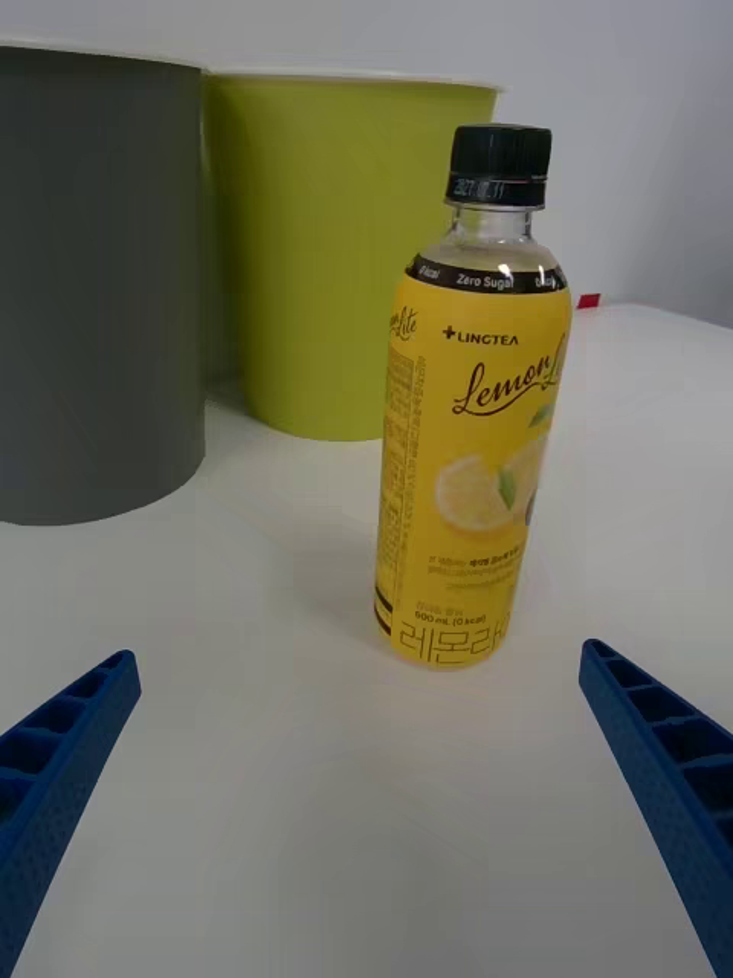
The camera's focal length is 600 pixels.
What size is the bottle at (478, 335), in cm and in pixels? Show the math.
Actual span ≈ 20.3 cm
Endpoints: (428, 665), (511, 124)
Span in pixels = √((511 − 428)² + (665 − 124)²) = 547 px
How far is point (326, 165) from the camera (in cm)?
33.9
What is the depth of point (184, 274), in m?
0.327
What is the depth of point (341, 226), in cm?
36.0
